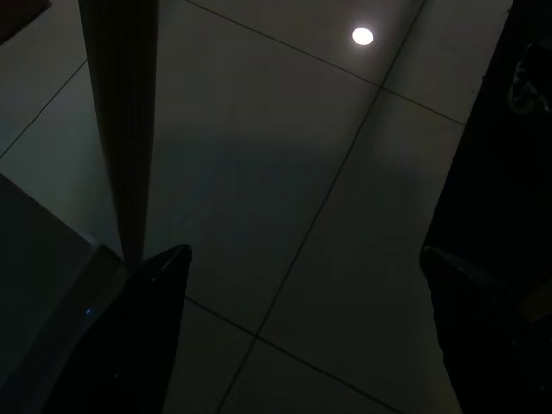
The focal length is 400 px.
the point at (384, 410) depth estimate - 64.7 centimeters.
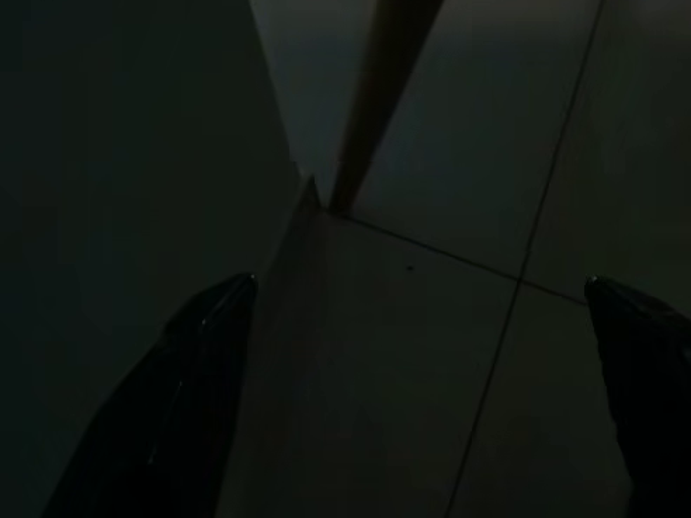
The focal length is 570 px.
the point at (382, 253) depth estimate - 76.0 centimeters.
